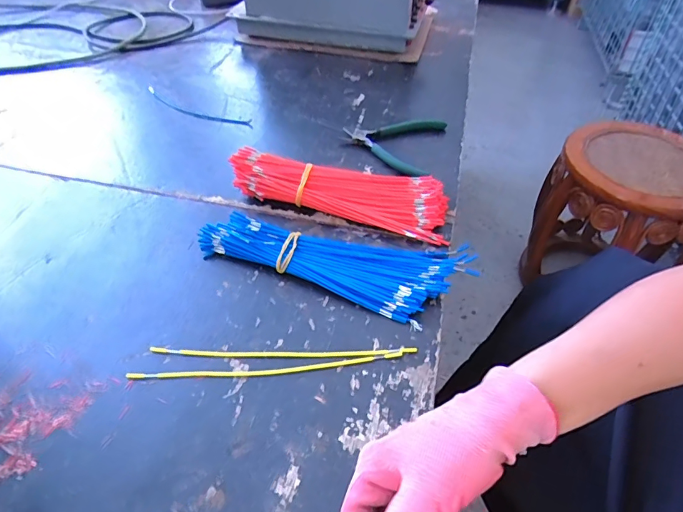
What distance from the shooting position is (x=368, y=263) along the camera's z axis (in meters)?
0.454

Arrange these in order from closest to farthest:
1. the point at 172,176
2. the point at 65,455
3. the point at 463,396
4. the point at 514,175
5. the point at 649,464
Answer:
the point at 463,396
the point at 65,455
the point at 649,464
the point at 172,176
the point at 514,175

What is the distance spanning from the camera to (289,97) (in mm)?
707

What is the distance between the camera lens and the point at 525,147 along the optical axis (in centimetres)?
164.9

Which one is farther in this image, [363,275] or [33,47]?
[33,47]

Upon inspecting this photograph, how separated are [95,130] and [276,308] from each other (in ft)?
1.348

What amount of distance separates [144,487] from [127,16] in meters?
0.918

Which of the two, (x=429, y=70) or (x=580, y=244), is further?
(x=580, y=244)

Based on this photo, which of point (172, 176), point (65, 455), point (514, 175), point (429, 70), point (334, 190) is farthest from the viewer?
point (514, 175)

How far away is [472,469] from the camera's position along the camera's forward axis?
0.244 meters

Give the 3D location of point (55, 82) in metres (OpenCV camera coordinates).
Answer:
(-0.454, -0.276, 0.749)

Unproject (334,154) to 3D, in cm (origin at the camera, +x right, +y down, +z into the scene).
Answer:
(-0.9, -13.5, 60.4)

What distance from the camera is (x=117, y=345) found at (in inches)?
15.98

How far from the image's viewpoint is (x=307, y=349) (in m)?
0.400

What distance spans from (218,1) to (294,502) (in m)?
0.996

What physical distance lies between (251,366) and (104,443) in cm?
11.7

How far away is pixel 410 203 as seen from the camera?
19.59 inches

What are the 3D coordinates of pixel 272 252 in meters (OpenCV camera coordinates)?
(-0.068, -0.003, 0.457)

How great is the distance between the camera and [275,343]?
406mm

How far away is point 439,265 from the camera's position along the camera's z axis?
447 mm

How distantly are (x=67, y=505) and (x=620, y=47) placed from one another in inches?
77.11

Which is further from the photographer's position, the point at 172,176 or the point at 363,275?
the point at 172,176

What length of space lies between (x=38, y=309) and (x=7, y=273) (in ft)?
0.228
